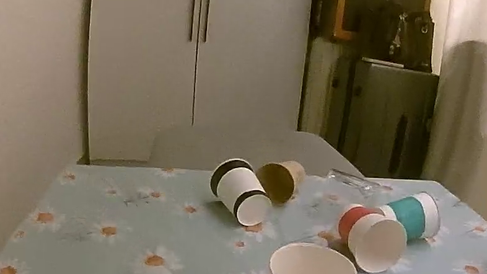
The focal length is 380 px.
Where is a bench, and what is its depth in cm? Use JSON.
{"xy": [245, 146], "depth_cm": 102.5}
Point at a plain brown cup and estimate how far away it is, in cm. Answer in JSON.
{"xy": [284, 178], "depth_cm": 61.5}
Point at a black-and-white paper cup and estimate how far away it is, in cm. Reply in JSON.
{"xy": [238, 191], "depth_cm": 54.1}
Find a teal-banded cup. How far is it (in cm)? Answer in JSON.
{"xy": [413, 214], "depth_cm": 51.6}
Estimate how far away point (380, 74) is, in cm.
126.5
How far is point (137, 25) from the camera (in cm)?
154.9
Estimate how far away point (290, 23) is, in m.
1.644
